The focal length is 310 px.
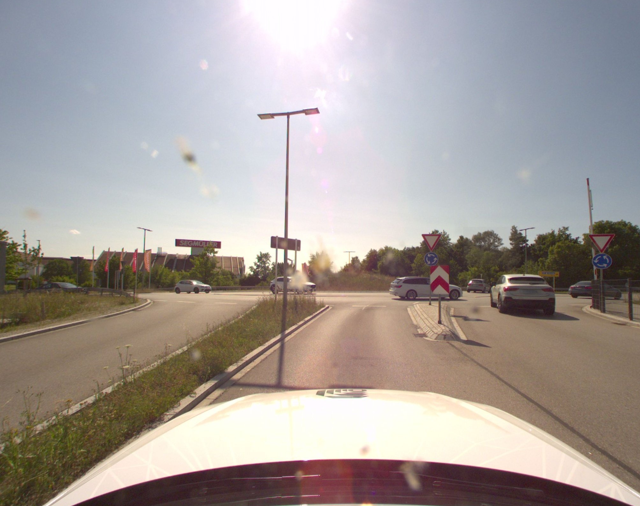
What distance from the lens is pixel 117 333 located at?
8.37 metres

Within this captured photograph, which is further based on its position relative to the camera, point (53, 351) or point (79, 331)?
point (79, 331)

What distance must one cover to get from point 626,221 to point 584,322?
68.5 m

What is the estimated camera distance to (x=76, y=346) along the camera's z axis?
22.6 ft

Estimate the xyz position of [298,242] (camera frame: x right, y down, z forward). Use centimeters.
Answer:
(-94, -47, 1432)

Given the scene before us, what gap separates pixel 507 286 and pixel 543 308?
139 cm

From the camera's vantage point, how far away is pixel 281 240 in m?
13.8

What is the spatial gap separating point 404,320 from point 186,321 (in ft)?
23.3

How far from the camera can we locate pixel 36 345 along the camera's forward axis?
7.09 metres

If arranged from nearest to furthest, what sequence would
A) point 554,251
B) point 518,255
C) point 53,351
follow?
point 53,351 < point 554,251 < point 518,255

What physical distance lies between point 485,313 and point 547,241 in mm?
62390

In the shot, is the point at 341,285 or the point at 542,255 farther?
the point at 542,255

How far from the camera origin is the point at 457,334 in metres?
7.20

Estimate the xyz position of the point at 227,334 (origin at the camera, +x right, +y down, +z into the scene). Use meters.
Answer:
(-1.99, 1.74, 6.71)

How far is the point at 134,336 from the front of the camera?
7922 millimetres

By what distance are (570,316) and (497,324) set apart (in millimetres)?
3873

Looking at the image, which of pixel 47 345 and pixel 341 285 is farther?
pixel 341 285

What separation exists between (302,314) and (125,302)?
1213 cm

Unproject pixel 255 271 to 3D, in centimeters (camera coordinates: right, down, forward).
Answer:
(-1530, 452, 7462)

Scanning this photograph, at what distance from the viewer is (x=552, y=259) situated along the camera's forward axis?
4893cm

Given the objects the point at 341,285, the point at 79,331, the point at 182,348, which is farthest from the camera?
the point at 341,285

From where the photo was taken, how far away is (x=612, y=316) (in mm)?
9889

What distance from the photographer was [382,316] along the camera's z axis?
1078 centimetres
